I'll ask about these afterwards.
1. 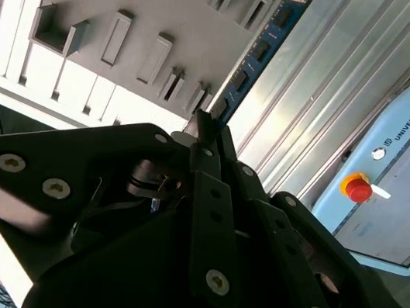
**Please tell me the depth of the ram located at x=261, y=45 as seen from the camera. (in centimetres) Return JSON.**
{"answer_cm": 15}

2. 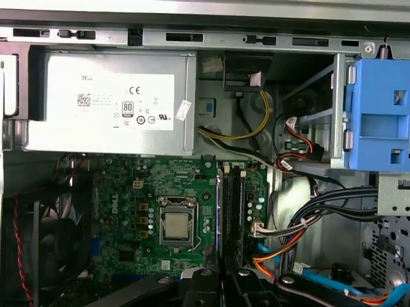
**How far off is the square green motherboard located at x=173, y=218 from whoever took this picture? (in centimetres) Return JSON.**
{"answer_cm": 33}

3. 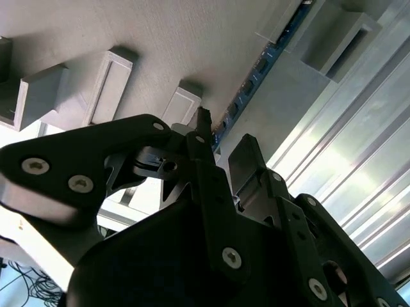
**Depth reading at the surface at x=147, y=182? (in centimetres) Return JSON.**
{"answer_cm": 22}

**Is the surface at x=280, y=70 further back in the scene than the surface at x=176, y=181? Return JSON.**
{"answer": true}

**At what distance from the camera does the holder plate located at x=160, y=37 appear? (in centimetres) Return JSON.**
{"answer_cm": 16}

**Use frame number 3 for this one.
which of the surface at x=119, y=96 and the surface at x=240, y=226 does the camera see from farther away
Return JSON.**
{"answer": "surface at x=119, y=96"}

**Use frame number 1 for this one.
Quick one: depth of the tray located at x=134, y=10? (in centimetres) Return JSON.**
{"answer_cm": 31}

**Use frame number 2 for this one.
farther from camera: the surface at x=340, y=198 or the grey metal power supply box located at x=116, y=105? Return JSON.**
{"answer": "surface at x=340, y=198"}

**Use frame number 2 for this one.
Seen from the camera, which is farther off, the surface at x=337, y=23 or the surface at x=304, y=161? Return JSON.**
{"answer": "surface at x=304, y=161"}

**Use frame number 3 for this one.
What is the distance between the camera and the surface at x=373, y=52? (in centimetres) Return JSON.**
{"answer_cm": 17}

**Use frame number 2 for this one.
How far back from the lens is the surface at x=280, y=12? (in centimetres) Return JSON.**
{"answer_cm": 17}

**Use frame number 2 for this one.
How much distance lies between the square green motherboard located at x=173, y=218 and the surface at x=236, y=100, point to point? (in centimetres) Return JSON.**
{"answer_cm": 18}

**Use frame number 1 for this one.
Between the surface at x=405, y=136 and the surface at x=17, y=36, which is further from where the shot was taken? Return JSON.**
{"answer": "surface at x=405, y=136"}

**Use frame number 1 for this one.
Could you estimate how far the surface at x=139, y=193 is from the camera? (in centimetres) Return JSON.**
{"answer_cm": 11}

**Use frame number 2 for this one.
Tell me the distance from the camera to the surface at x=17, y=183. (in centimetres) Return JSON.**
{"answer_cm": 20}

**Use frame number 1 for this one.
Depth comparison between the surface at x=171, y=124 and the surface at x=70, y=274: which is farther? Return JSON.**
{"answer": "surface at x=171, y=124"}

